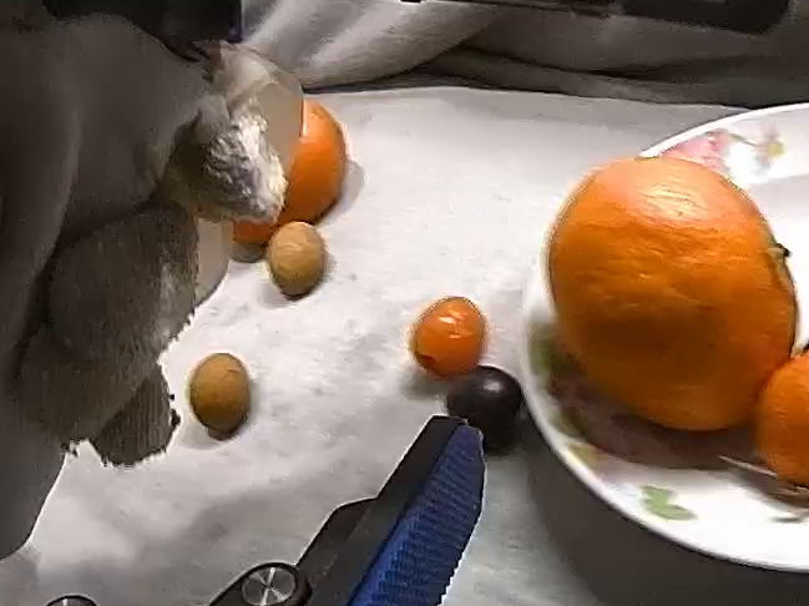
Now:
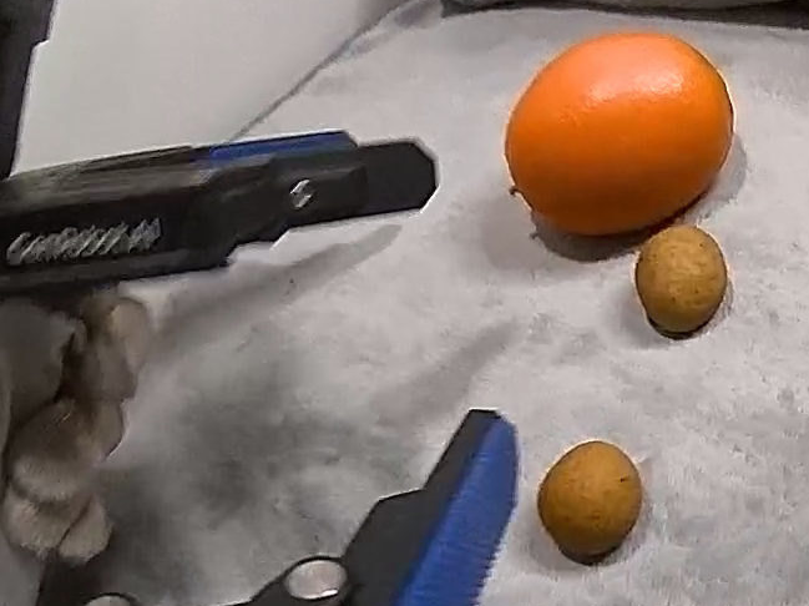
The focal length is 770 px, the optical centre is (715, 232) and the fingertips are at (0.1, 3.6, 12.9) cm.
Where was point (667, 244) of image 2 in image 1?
[282, 234]
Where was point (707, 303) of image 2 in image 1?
[309, 271]
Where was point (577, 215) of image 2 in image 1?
[239, 226]
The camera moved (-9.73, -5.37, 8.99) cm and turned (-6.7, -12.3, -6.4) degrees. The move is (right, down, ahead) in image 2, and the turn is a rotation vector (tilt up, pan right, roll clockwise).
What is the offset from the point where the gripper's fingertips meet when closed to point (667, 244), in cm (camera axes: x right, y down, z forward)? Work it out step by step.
In image 1: (282, 234)
Lens distortion: too large to triangulate
Depth by eye ≈ 21.8 cm
Right of the camera = (x - centre x) × depth / focal length = (667 - 715) × 21.8 / 770 = -1.4 cm
Down from the camera = (y - centre y) × depth / focal length = (244 - 232) × 21.8 / 770 = 0.3 cm
From the fingertips = (right, down, depth) - fingertips = (-1.4, 0.3, 21.8) - (0.1, 3.6, 12.9) = (-1.5, -3.3, 8.9) cm
Is that point where the fingertips would close? no
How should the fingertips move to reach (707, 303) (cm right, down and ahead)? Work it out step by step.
In image 1: (309, 271)
Lens distortion: too large to triangulate
Depth by eye ≈ 21.6 cm
Right of the camera = (x - centre x) × depth / focal length = (707 - 715) × 21.6 / 770 = -0.2 cm
Down from the camera = (y - centre y) × depth / focal length = (303 - 232) × 21.6 / 770 = 2.0 cm
From the fingertips = (right, down, depth) - fingertips = (-0.2, 2.0, 21.6) - (0.1, 3.6, 12.9) = (-0.3, -1.6, 8.7) cm
Is that point where the fingertips would close? no
